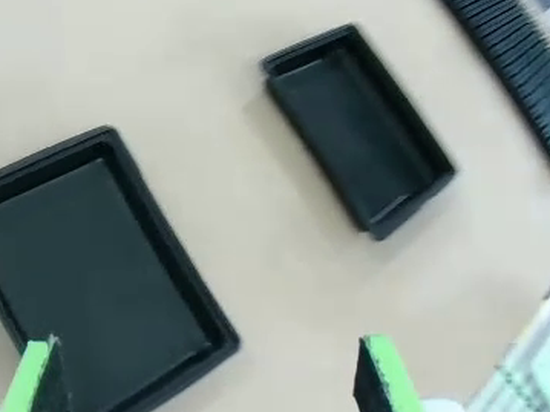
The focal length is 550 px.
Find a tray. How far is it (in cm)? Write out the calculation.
Position in the image: (63, 236)
Opposite edges: (23, 161), (160, 403)
Apparent size = sqrt((160 - 23)^2 + (403 - 161)^2) = 278 px
Physical size: about 18.8 cm
Distance from the camera = focal length * physical size / apparent size = 550 * 18.8 / 278 = 37.2 cm
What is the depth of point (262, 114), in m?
0.49
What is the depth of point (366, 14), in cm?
59.7
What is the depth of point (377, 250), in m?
0.48
